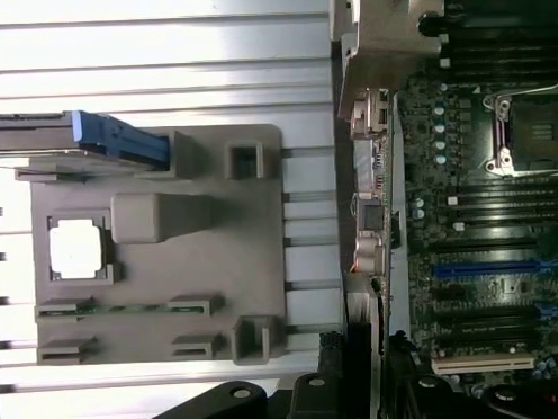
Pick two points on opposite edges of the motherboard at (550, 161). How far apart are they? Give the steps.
Actual size: about 30.4 cm
Opposite edges: (550, 29), (550, 377)
Size in pixels = 377 - 29 = 348 px
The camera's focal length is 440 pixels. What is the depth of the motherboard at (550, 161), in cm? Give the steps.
Depth = focal length * actual size / size in pixels = 440 * 30.4 / 348 = 38.4 cm
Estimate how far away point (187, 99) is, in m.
0.395
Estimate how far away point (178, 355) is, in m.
0.374
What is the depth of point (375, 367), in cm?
13.6
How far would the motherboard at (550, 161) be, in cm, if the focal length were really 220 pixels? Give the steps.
Depth = focal length * actual size / size in pixels = 220 * 30.4 / 348 = 19.2 cm
